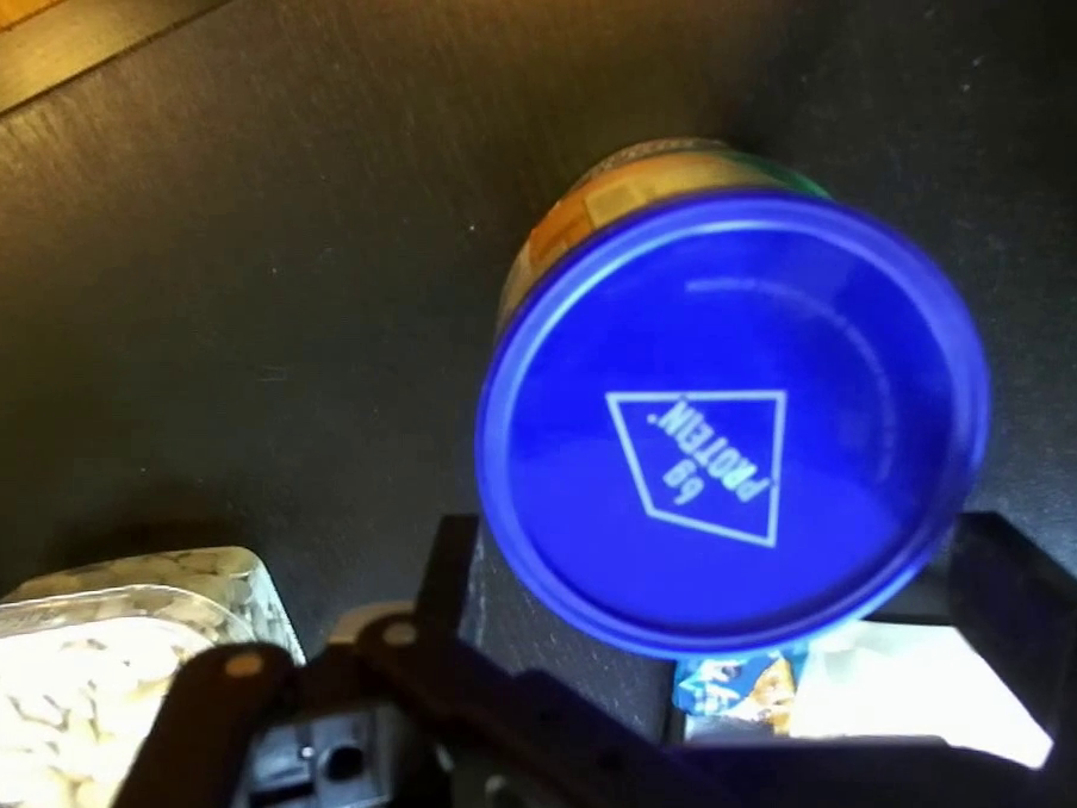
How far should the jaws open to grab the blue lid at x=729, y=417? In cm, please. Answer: About 8.7 cm
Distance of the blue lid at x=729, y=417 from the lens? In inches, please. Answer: About 6.0 in
